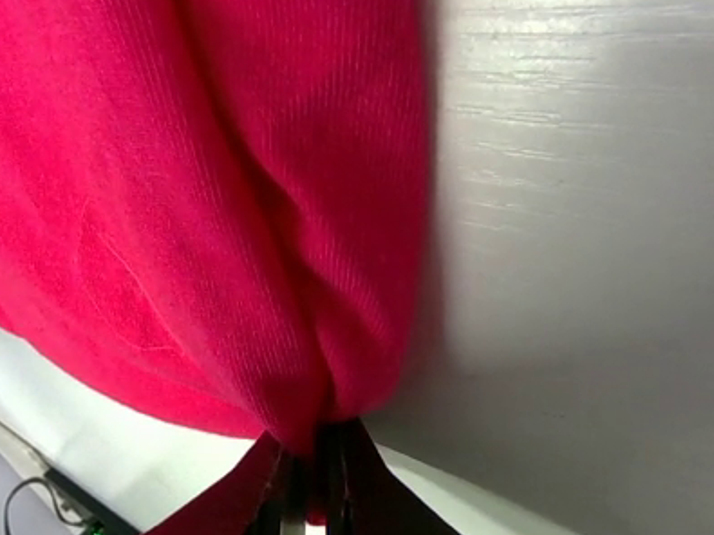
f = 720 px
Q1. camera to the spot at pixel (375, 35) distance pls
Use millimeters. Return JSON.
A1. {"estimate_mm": 75}

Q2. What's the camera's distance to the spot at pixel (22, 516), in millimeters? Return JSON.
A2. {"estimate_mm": 653}

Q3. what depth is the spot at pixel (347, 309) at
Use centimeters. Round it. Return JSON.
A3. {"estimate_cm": 10}

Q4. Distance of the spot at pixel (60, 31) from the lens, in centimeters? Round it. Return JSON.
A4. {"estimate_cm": 9}

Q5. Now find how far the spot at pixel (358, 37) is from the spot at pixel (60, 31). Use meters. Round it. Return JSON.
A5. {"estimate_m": 0.04}

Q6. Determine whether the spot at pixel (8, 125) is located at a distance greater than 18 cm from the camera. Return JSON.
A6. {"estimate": false}

